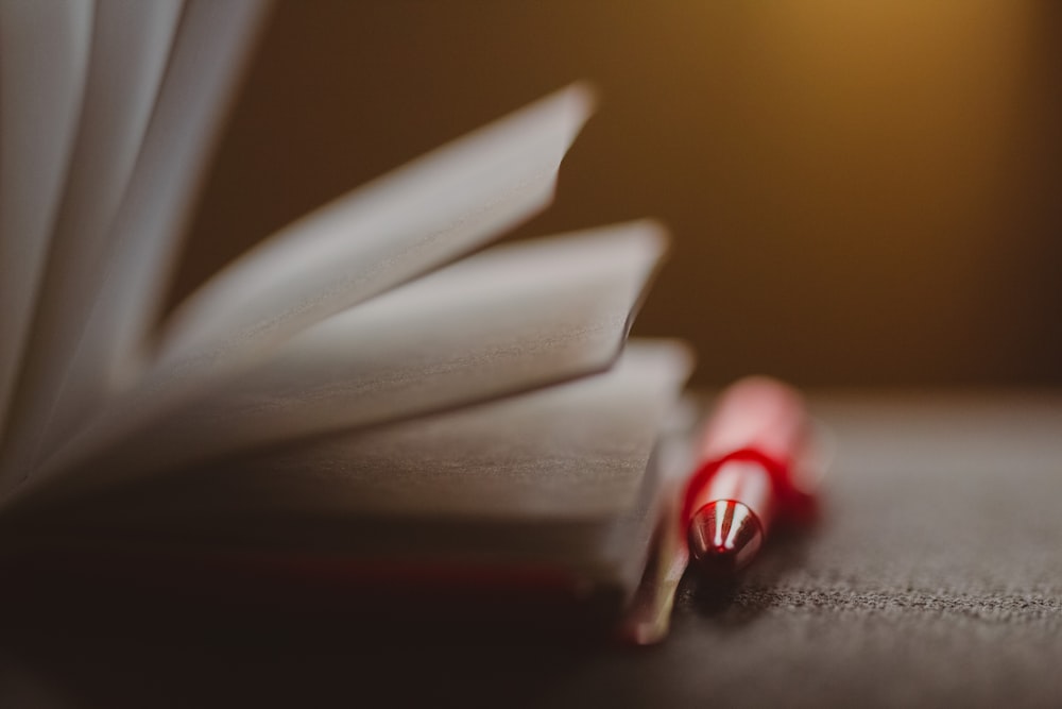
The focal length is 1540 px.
(1) Can I get the width of the pen tip? [centimetres] Digits only.
Solution: 1
